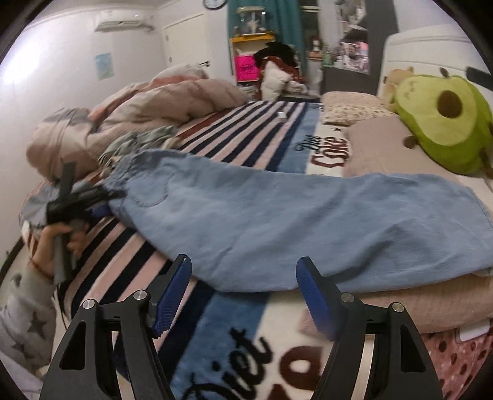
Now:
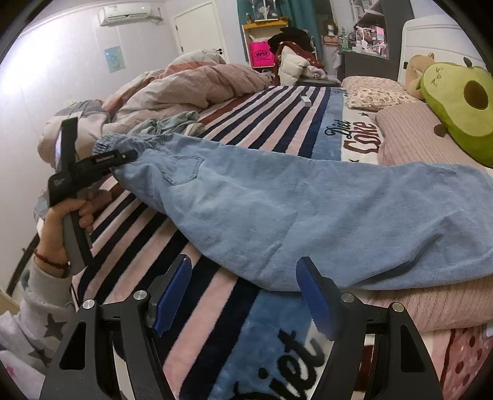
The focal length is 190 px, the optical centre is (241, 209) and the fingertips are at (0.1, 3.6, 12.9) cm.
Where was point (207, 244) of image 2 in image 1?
[167, 251]
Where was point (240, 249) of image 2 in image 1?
[194, 254]
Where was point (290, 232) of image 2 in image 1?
[241, 239]
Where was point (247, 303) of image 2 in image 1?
[203, 302]
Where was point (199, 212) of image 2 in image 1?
[164, 224]
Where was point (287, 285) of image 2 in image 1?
[235, 286]
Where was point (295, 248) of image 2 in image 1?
[244, 253]
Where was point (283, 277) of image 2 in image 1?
[231, 278]
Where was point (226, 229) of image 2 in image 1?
[183, 237]
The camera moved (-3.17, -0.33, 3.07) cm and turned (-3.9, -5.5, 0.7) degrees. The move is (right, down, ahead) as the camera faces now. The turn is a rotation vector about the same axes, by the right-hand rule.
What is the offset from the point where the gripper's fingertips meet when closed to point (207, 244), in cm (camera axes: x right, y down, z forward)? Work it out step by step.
Same point in image 1: (167, 251)
Lens distortion: too large to triangulate
Depth by eye: about 22.2 cm
Right of the camera = (x - centre x) * depth / focal length = (207 - 241) * 22.2 / 190 = -4.0 cm
Down from the camera = (y - centre y) * depth / focal length = (244 - 209) * 22.2 / 190 = 4.1 cm
From the fingertips = (right, down, depth) - fingertips = (-4.0, 4.1, 22.2) - (0.1, 3.6, 12.9) = (-4.1, 0.5, 9.3) cm
Is that point where the fingertips would close? no
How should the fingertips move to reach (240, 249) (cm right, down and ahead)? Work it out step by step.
Same point in image 1: (194, 254)
Lens distortion: small
With the camera's turn undone = (194, 254) rotated by (3.9, 5.5, -0.7) degrees = (214, 240)
Parallax in x = 214 - 240 = -26 px
Pixels from centre = 214 - 241 = -27 px
Depth = (focal length * move right - pixels from centre * move ahead) / parallax = (190 * (-3.17) - (-27) * 3.07) / (-26) = (-602.3 - (-82.89)) / (-26) = -519.41 / (-26) = 20.0 cm
Right of the camera = (x - centre x) * depth / focal length = (240 - 241) * 20.0 / 190 = -0.1 cm
Down from the camera = (y - centre y) * depth / focal length = (249 - 209) * 20.0 / 190 = 4.2 cm
From the fingertips = (right, down, depth) - fingertips = (-0.1, 4.2, 20.0) - (0.1, 3.6, 12.9) = (-0.2, 0.6, 7.1) cm
Is that point where the fingertips would close? no
